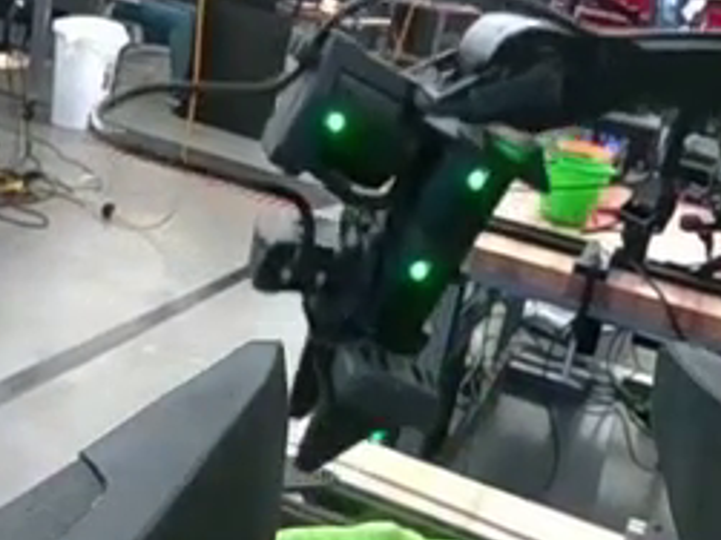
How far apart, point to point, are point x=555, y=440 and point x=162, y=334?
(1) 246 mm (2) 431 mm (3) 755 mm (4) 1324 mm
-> (4) 1324 mm
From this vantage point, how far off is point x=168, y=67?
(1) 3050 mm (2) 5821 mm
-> (2) 5821 mm
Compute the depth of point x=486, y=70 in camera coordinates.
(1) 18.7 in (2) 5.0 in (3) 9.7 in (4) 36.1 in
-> (1) 18.7 in
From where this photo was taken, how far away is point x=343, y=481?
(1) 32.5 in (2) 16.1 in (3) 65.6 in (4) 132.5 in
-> (1) 32.5 in
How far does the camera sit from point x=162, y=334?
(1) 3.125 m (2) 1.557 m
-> (1) 3.125 m
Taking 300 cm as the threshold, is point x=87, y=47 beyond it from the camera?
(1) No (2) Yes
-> (2) Yes
